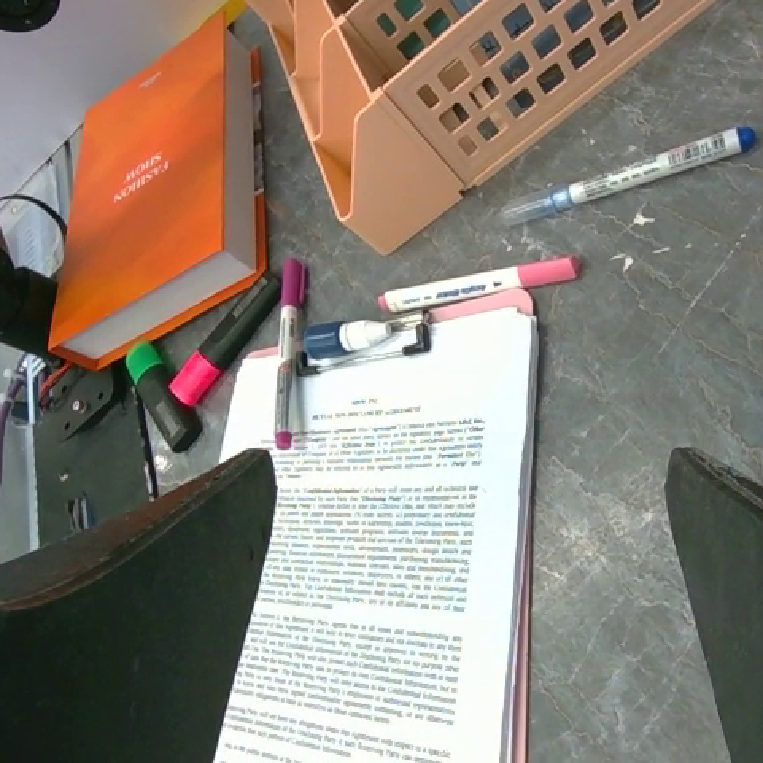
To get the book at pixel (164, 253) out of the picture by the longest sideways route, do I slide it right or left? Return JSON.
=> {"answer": "right"}
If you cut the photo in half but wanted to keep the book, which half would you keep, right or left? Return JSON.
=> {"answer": "left"}
